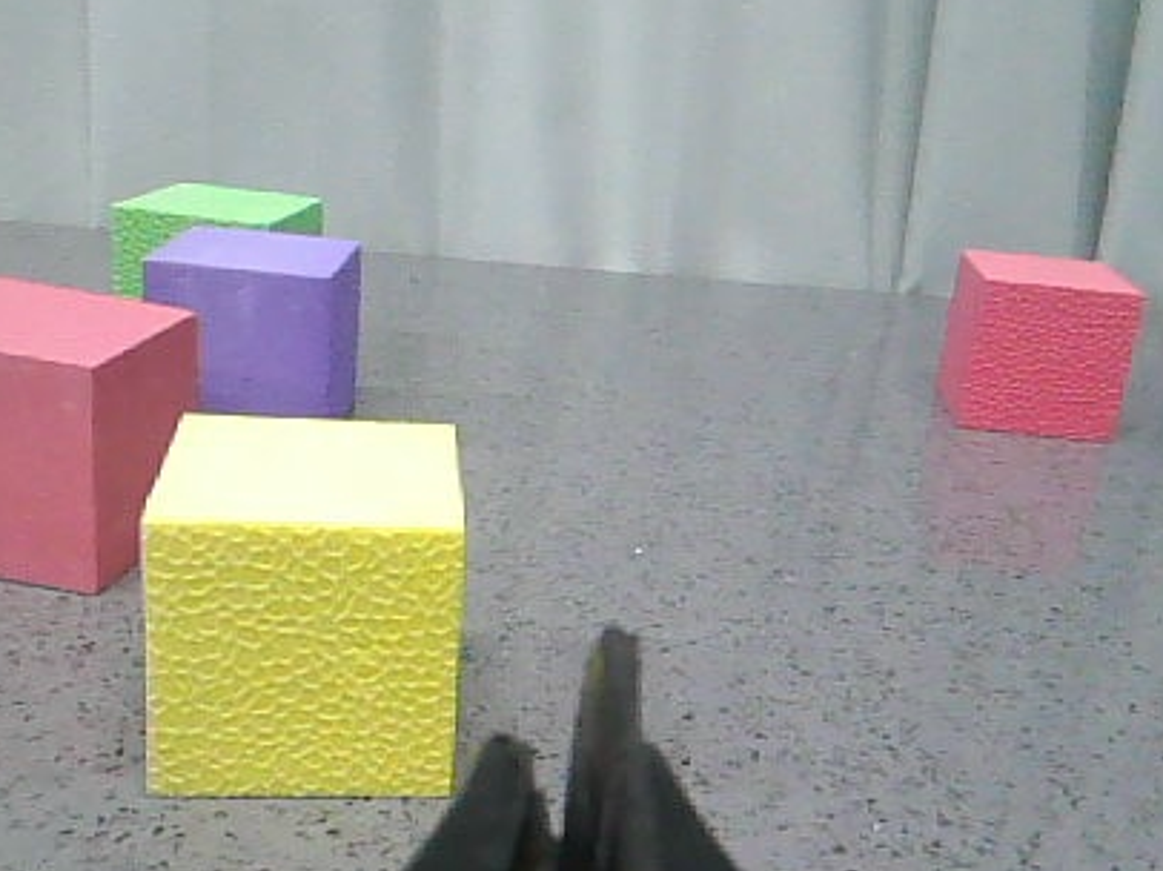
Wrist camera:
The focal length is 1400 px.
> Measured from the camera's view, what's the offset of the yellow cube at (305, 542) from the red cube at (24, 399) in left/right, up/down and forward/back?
83 millimeters right, 33 millimeters down, 78 millimeters back.
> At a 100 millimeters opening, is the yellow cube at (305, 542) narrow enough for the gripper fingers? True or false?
True.
